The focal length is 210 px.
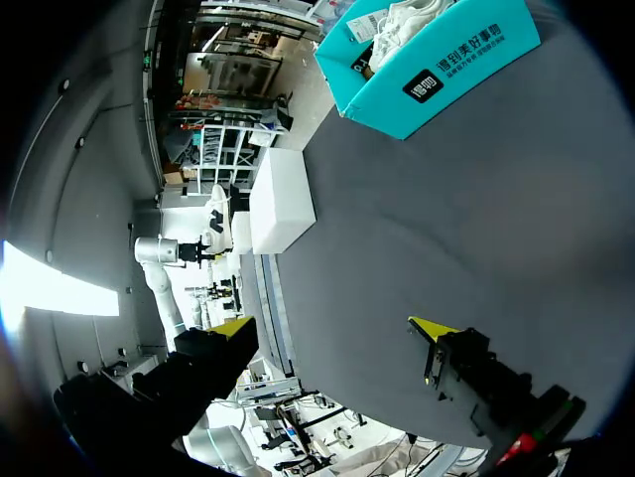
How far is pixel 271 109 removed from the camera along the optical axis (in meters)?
2.883

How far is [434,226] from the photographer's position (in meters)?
0.333

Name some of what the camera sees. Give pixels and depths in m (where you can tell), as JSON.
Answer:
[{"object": "white shoebox", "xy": [280, 198], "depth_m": 0.639}, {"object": "teal box", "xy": [446, 69]}]

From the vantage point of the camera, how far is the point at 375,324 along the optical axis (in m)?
0.469

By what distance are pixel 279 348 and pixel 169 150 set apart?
11.283 feet

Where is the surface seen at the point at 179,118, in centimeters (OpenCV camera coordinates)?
(-230.8, -189.4, 206.4)

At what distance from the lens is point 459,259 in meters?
0.294

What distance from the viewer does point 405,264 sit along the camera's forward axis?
393mm

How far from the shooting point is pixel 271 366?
7.310 ft

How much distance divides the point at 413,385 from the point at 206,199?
534.6 centimetres

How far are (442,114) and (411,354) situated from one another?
18.70 inches

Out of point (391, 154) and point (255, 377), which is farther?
point (255, 377)

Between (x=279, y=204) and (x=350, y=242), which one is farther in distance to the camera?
(x=279, y=204)

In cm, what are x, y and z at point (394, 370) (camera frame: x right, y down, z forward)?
(14.6, 29.5, 41.1)

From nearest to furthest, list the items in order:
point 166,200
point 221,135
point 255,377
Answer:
point 221,135 < point 255,377 < point 166,200

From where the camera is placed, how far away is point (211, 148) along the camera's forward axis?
119.13 inches

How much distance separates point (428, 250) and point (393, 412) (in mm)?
437

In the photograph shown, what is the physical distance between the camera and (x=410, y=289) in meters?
0.383
